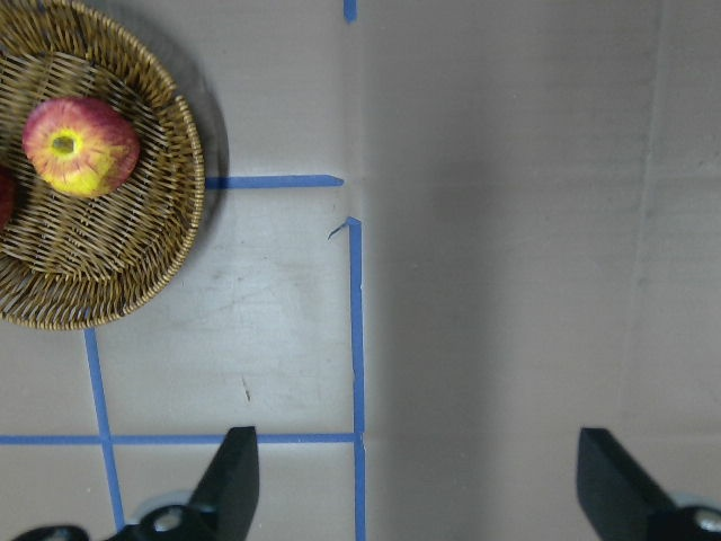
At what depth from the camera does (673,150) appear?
0.426 meters

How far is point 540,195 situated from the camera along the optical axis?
0.437m

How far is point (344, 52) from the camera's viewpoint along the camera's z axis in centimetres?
40.5

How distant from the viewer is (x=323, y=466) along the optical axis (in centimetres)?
51.6

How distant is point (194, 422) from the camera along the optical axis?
1.646ft

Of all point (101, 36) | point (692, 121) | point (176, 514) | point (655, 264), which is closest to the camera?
point (176, 514)

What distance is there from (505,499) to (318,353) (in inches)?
9.63

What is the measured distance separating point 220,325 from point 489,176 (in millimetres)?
268

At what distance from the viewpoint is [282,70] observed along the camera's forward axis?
0.409 m

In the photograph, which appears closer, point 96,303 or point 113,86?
point 113,86

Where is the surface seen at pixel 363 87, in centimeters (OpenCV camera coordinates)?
(-0.6, -14.4, 41.2)

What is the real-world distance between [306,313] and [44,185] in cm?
24.2

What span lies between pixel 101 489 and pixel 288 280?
0.298m

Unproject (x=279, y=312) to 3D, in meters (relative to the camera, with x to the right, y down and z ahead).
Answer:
(-0.081, 0.037, 0.469)

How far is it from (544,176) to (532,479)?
0.299 meters

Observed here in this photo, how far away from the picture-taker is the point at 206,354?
1.579 feet

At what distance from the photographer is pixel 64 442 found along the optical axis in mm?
510

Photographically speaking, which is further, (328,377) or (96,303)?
(328,377)

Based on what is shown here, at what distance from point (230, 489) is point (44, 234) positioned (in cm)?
41.6

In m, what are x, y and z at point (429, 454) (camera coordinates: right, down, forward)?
(0.057, 0.179, 0.512)

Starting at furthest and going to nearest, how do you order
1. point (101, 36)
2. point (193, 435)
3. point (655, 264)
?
1. point (193, 435)
2. point (655, 264)
3. point (101, 36)

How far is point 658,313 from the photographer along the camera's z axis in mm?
469

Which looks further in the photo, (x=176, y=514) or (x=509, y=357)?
(x=509, y=357)
